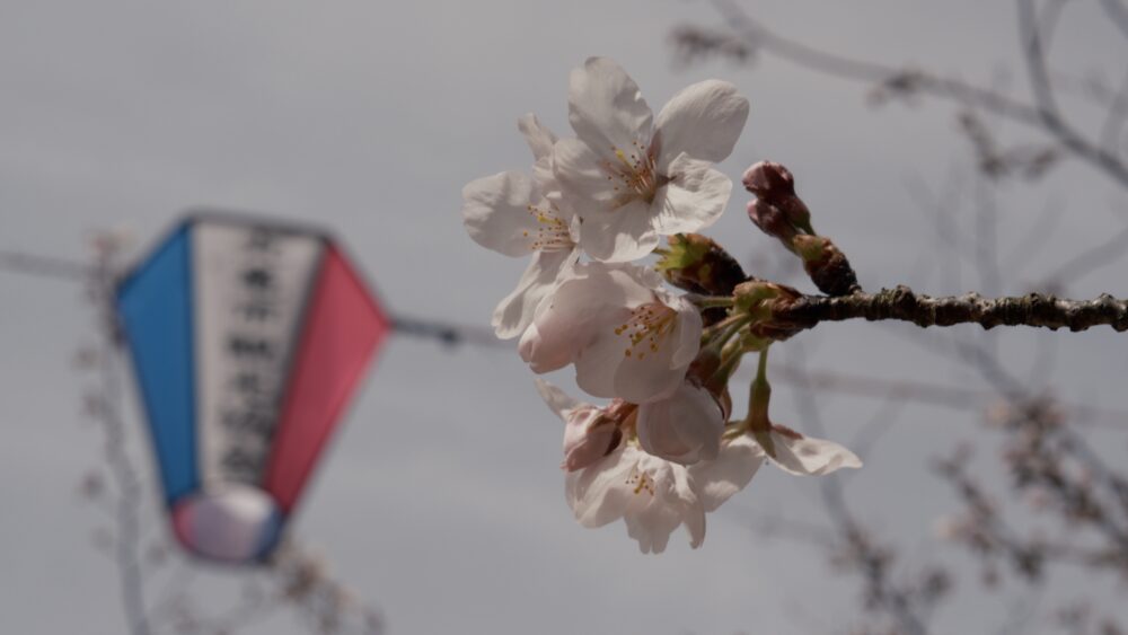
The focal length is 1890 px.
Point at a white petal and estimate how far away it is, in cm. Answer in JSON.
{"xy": [580, 314], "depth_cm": 28.1}
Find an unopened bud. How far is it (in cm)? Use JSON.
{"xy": [699, 265], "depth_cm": 30.1}
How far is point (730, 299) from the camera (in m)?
0.296
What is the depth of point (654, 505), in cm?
30.2
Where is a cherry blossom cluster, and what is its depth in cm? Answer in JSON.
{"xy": [635, 305], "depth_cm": 27.9}
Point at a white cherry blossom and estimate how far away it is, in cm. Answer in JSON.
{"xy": [523, 228], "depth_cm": 31.2}
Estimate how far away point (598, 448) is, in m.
0.292
